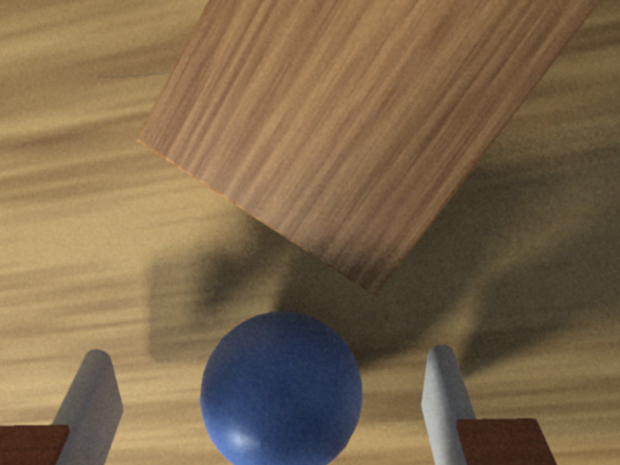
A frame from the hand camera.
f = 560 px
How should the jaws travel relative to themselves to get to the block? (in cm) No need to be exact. 2 right, then 8 up, then 1 back
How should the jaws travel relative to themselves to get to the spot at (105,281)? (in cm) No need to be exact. 5 left, then 1 up, then 3 forward
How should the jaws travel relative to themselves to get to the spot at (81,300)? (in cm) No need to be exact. 6 left, then 1 up, then 3 forward
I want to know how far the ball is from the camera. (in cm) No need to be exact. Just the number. 12
